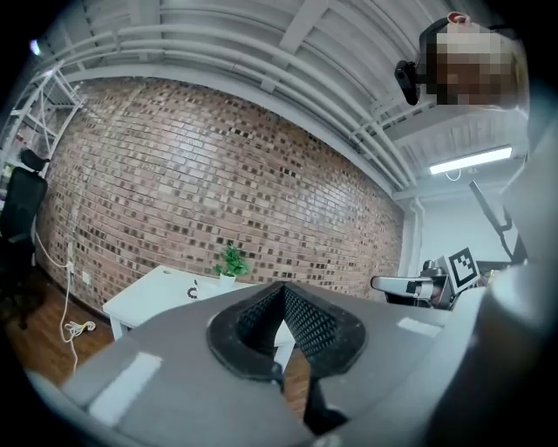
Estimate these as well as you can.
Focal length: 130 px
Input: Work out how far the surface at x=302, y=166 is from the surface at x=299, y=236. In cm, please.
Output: 68.2
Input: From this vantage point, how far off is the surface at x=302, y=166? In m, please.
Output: 1.236
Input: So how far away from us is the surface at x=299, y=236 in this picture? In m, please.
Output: 1.182
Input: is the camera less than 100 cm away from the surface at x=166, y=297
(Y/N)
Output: Y
